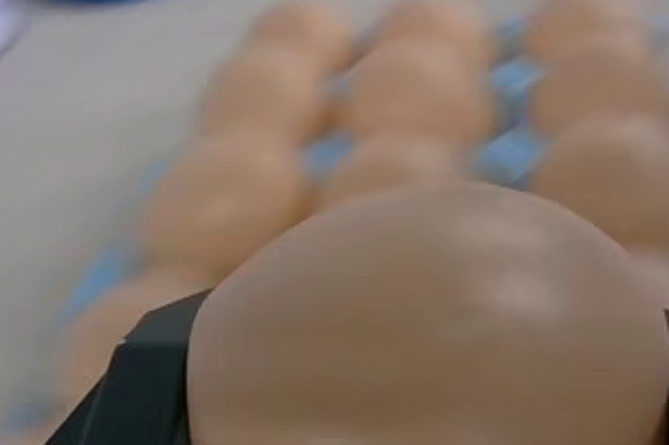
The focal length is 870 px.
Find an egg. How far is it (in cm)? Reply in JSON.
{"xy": [428, 382], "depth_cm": 6.9}
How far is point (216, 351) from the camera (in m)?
0.075
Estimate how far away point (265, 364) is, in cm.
7.2
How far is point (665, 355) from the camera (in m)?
0.076
